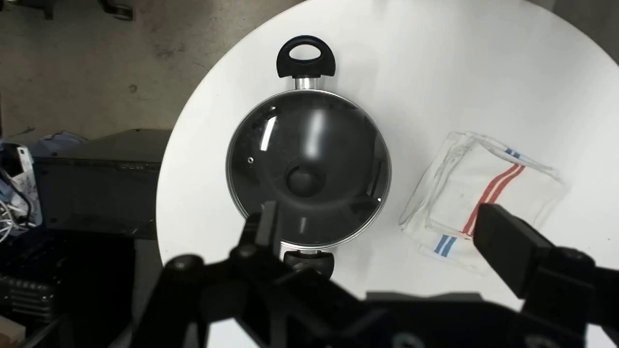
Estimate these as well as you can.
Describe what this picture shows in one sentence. A lidded pot with black handles and a folded white cloth with red and blue stripes sit on a round white table, with dark gripper parts along the bottom of the view.
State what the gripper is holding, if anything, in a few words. Nothing that can be seen
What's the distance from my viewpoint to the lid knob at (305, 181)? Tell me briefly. Roughly 0.463 m.
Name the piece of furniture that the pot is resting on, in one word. Table
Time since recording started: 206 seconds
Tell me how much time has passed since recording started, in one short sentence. 206 seconds have passed since recording started.
